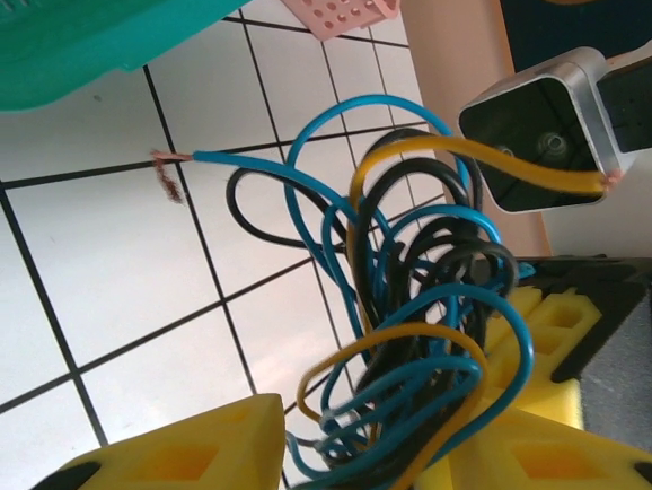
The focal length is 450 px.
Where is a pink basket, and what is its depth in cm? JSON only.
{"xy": [332, 6], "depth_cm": 39.0}
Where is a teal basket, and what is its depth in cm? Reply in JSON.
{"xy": [91, 28], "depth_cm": 16.4}
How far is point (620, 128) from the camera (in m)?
0.125
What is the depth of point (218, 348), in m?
0.302
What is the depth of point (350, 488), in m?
0.082
